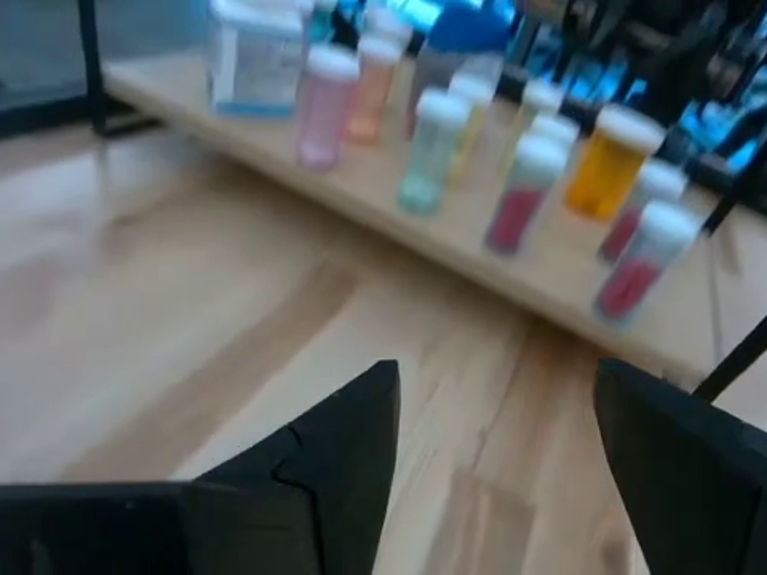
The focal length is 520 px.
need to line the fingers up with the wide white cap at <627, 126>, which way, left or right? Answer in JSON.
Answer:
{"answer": "right"}
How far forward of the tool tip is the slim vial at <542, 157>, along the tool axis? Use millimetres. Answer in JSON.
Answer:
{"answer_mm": 166}
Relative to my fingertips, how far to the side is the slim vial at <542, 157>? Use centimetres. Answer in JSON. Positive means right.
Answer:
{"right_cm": 3.5}
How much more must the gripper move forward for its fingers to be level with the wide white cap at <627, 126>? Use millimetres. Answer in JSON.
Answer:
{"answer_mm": 250}
